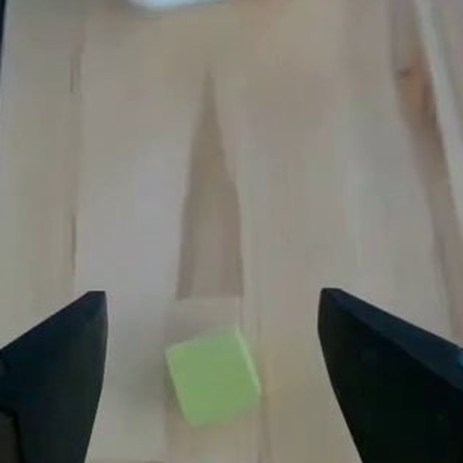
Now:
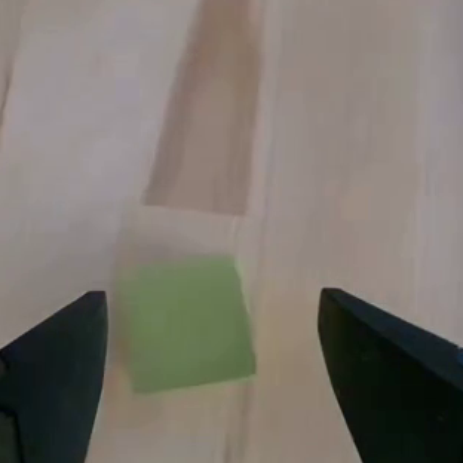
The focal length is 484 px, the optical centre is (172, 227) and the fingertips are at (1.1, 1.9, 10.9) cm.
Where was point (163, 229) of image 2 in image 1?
[193, 313]
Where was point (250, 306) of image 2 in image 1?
[256, 360]
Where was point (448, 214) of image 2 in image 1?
[381, 274]
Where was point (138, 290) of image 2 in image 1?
[181, 356]
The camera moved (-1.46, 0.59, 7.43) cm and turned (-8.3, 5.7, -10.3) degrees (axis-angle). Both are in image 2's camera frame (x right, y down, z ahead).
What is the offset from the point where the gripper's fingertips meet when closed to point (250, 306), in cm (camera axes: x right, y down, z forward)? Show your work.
In image 1: (256, 360)
Lens distortion: small
Corrected for the turn = (256, 360) rotated by (8.3, -5.7, 10.3) degrees = (188, 294)
Shift in x = 188 - 250 = -62 px
Pixels from centre = 188 - 172 = 16 px
Depth = (focal length · move right - pixels from centre · move ahead) / shift = (484 · (-1.46) - 16 · 7.43) / (-62) = (-706.64 - 118.88) / (-62) = -825.52 / (-62) = 13.3 cm
Right of the camera = (x - centre x) · depth / focal length = (250 - 172) · 13.3 / 484 = 2.1 cm
Down from the camera = (y - centre y) · depth / focal length = (306 - 227) · 13.3 / 484 = 2.2 cm
From the fingertips = (right, down, depth) - fingertips = (2.1, 2.2, 13.3) - (1.1, 1.9, 10.9) = (1.0, 0.3, 2.4) cm
Between the fingers? no
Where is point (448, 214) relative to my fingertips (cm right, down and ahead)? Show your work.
In image 1: (381, 274)
Lens distortion: small
Corrected for the turn = (381, 274) rotated by (8.3, -5.7, 10.3) degrees = (320, 234)
Shift in x = 320 - 448 = -128 px
Pixels from centre = 320 - 172 = 148 px
Depth = (focal length · move right - pixels from centre · move ahead) / shift = (484 · (-1.46) - 148 · 7.43) / (-128) = (-706.64 - 1099.64) / (-128) = -1806.28 / (-128) = 14.1 cm
Right of the camera = (x - centre x) · depth / focal length = (448 - 172) · 14.1 / 484 = 8.0 cm
Down from the camera = (y - centre y) · depth / focal length = (214 - 227) · 14.1 / 484 = -0.4 cm
From the fingertips = (right, down, depth) - fingertips = (8.0, -0.4, 14.1) - (1.1, 1.9, 10.9) = (6.9, -2.3, 3.2) cm
Between the fingers? no
